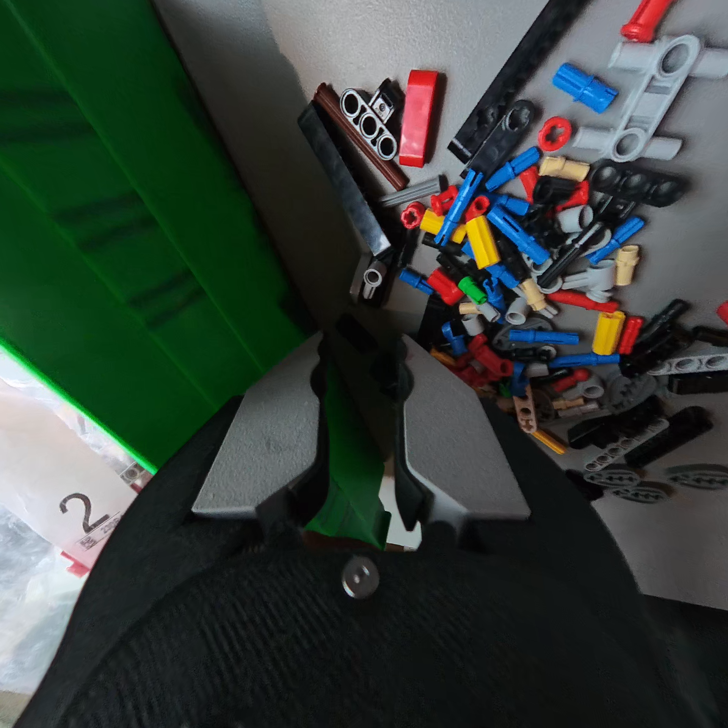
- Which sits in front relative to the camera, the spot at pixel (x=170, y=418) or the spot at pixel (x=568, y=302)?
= spot at pixel (x=170, y=418)
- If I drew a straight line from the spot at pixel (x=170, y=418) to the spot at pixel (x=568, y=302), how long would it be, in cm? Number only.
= 13.8
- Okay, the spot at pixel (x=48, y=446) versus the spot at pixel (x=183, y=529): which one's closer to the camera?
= spot at pixel (x=183, y=529)
